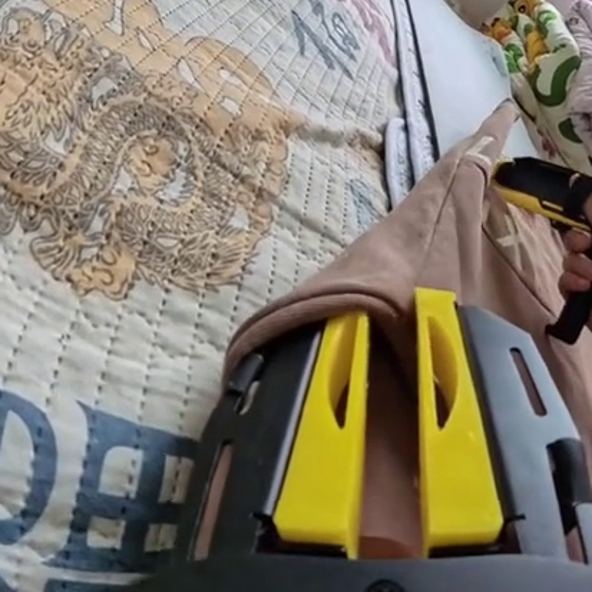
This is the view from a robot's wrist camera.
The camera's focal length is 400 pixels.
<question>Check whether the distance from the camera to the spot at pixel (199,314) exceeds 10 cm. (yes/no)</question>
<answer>Yes.</answer>
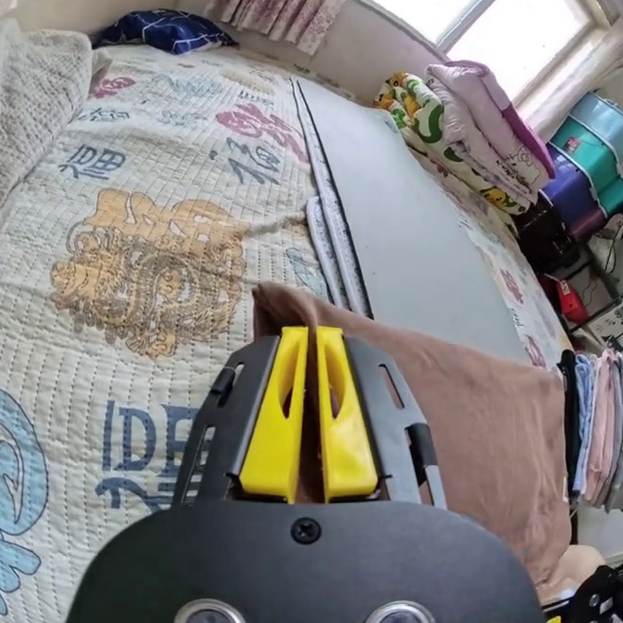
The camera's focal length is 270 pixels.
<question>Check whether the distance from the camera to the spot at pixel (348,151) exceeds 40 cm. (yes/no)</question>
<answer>Yes.</answer>
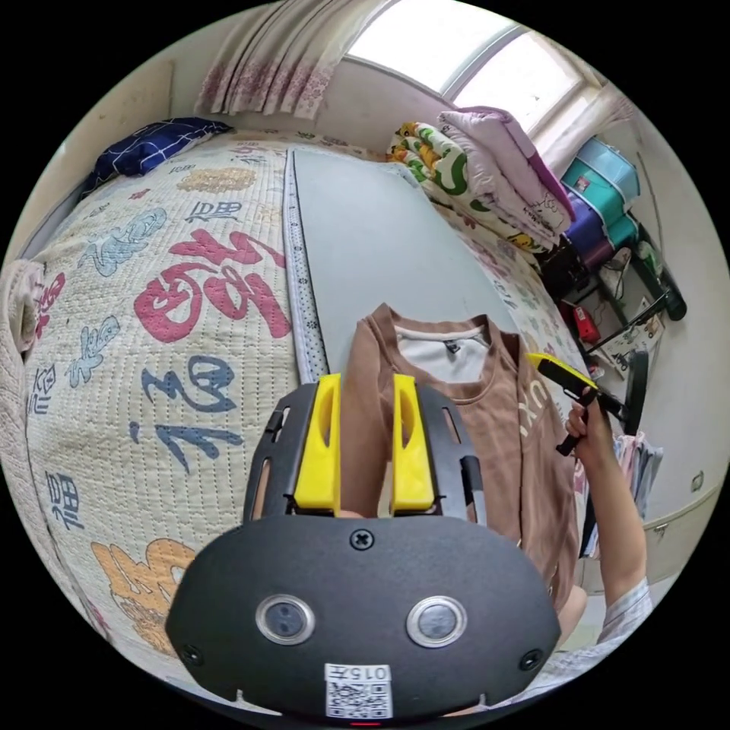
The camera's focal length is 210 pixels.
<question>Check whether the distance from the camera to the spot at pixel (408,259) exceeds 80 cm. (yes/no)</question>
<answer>No.</answer>
